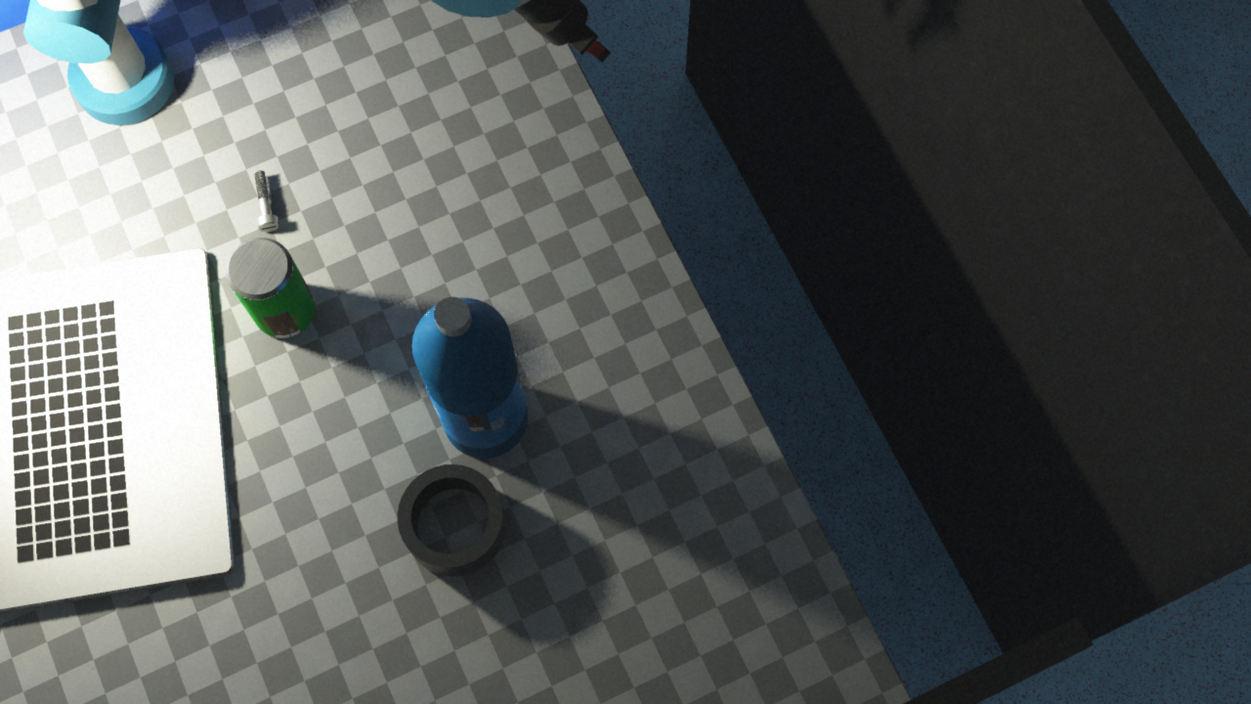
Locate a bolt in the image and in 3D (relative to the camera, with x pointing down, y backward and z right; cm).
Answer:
[265, 204], at (-15.7, -162.7, -38.6)

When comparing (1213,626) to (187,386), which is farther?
(1213,626)

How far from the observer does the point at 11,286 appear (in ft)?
5.261

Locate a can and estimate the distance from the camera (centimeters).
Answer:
(271,287), 148.4 centimeters

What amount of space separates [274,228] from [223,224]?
5.8cm

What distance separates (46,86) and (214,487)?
0.515 meters

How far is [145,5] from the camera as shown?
5.661 ft

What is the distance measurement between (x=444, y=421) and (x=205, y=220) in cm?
38.7

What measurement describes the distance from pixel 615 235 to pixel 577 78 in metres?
0.194

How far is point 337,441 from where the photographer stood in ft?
5.119

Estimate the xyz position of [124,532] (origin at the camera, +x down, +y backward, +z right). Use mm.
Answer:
(180, -1517, -500)

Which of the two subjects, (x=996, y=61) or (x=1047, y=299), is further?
(x=1047, y=299)

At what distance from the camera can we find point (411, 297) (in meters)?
1.611

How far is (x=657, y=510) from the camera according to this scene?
1536mm

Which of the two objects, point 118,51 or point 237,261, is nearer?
point 237,261

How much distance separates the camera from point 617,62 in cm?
261.3

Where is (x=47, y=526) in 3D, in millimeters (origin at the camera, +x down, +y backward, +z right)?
(174, -1520, -578)

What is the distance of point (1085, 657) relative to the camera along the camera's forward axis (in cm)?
228.6

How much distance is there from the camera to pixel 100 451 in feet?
5.067
